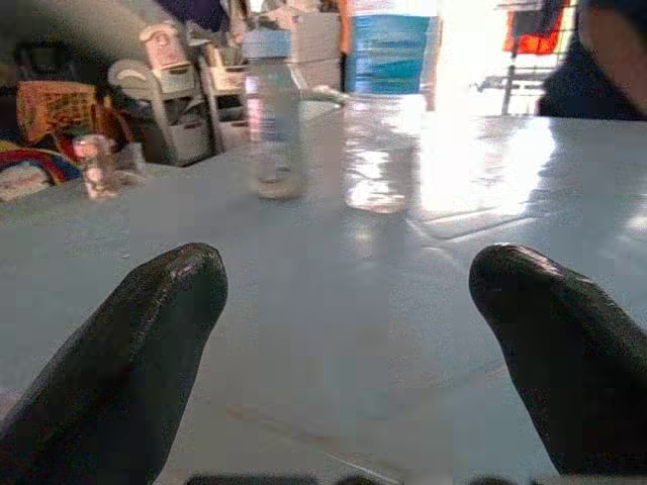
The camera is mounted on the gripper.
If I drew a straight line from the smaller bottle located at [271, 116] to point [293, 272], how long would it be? 146 millimeters
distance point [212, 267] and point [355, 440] 96 millimeters
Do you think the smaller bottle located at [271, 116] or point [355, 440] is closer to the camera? Point [355, 440]
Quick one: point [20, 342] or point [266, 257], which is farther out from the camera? Point [266, 257]
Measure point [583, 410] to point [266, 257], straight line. 230 millimeters
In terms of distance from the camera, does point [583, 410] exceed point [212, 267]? Nope
